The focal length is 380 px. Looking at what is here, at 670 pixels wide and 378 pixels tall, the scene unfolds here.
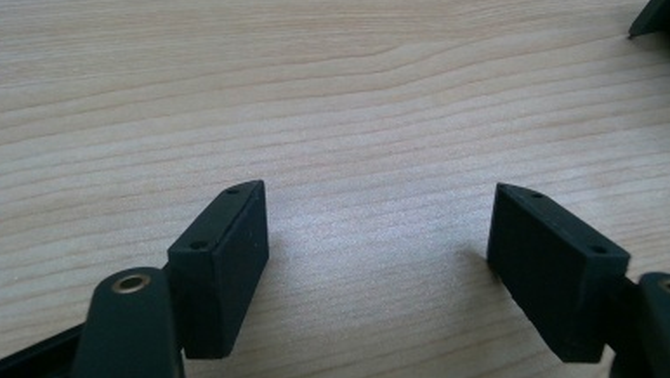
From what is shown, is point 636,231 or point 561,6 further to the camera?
point 561,6

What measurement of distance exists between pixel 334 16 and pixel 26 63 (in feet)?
0.402

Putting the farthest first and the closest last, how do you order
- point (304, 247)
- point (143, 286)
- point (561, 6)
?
point (561, 6)
point (304, 247)
point (143, 286)

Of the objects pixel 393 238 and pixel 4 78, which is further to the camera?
pixel 4 78

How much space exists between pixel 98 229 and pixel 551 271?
0.121 metres

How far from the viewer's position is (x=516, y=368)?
96 millimetres

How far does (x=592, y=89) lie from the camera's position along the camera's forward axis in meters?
0.142

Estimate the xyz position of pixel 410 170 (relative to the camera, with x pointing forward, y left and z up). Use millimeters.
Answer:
(125, -25, 6)

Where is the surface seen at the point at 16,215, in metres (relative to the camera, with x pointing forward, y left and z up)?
(0.117, 0.097, -0.008)

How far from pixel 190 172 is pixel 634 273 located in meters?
0.140

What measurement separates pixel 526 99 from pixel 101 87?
0.523ft

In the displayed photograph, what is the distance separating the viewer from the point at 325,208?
0.118 meters

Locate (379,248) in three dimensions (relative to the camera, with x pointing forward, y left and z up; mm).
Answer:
(112, -13, -18)

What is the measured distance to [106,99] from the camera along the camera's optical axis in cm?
13.9

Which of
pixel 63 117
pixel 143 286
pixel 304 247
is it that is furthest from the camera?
pixel 63 117

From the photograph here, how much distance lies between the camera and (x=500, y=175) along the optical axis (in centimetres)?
12.4

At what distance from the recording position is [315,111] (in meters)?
0.136

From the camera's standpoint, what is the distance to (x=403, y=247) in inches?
4.42

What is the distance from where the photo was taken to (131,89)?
0.141 metres

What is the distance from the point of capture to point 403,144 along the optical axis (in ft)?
0.426

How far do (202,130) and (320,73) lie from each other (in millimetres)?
49

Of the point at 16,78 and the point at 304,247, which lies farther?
the point at 16,78

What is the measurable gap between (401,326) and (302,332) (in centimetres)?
2.7
